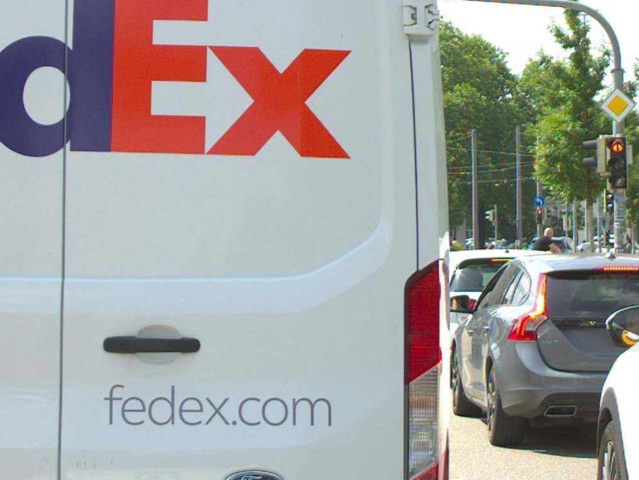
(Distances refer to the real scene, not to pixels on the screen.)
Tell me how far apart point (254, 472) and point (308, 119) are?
874 millimetres

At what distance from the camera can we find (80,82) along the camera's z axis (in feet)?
17.5

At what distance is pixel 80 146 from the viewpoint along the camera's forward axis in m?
5.31

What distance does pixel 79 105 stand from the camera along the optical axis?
534 cm

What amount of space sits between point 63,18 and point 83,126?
278 mm

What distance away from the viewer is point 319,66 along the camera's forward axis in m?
5.43

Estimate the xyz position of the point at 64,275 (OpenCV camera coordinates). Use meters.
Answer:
(-0.63, 0.09, 5.32)

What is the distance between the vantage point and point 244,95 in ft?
17.6

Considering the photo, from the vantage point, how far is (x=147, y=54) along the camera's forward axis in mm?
5354

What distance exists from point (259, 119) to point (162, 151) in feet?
0.83

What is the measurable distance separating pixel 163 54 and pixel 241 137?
280 mm

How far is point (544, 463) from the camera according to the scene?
15288mm

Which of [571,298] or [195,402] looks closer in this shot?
[195,402]

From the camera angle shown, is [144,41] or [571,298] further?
[571,298]

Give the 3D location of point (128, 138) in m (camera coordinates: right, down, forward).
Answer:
(-0.47, -0.25, 5.35)

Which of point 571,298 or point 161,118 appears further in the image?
point 571,298

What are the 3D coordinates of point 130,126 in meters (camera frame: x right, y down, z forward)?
(-0.46, -0.28, 5.31)

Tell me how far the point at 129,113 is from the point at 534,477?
945 cm

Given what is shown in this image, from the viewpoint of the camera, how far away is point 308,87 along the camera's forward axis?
5.36 metres

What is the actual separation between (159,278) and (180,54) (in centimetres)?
55

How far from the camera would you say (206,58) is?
5.40 meters
